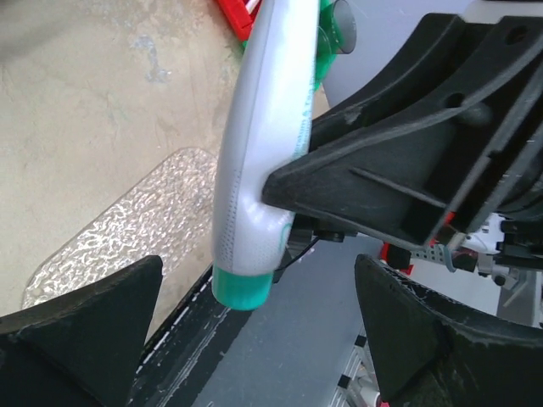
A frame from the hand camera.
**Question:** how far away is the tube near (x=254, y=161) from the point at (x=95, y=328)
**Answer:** approximately 7.4 centimeters

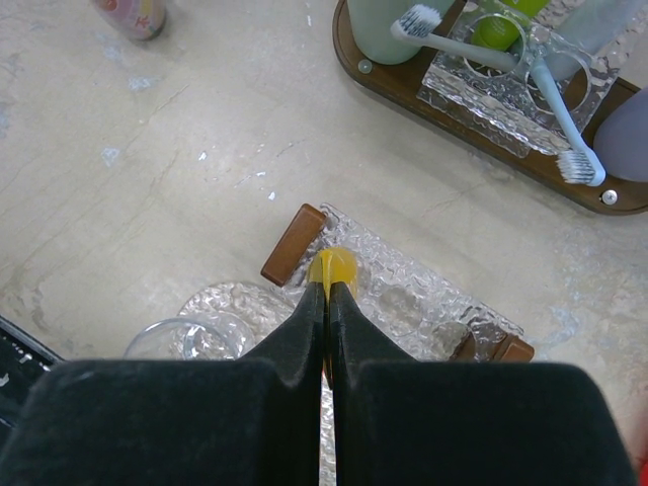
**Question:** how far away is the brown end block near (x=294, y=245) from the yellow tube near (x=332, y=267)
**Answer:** approximately 13.9 centimeters

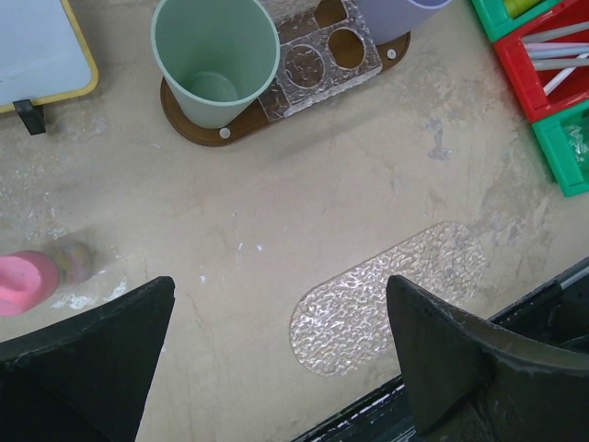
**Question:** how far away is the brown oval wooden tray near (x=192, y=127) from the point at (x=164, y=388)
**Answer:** approximately 28.0 centimeters

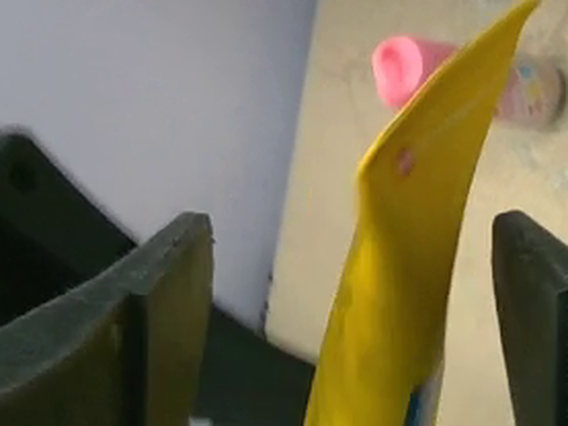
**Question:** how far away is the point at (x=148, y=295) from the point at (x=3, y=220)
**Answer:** approximately 8.7 centimeters

